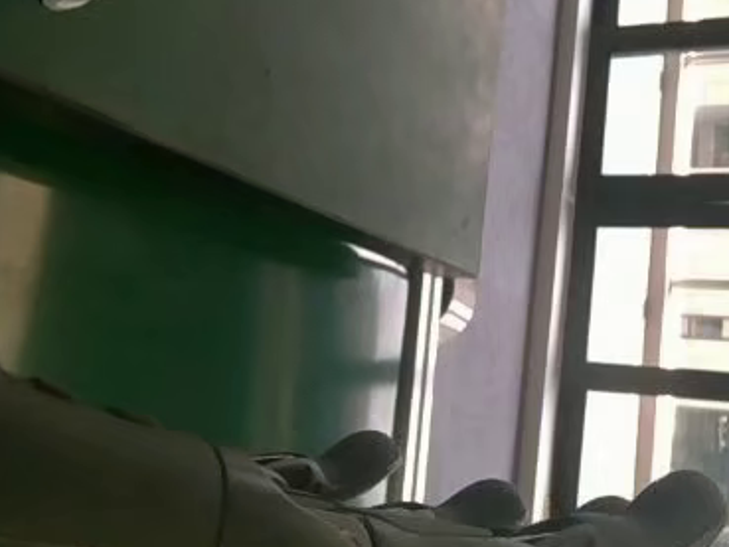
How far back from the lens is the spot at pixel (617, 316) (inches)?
121

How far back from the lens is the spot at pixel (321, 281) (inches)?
24

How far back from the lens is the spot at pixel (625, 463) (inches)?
115

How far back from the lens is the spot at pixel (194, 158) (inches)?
17

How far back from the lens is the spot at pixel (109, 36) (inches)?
15

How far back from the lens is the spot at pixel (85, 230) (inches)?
17

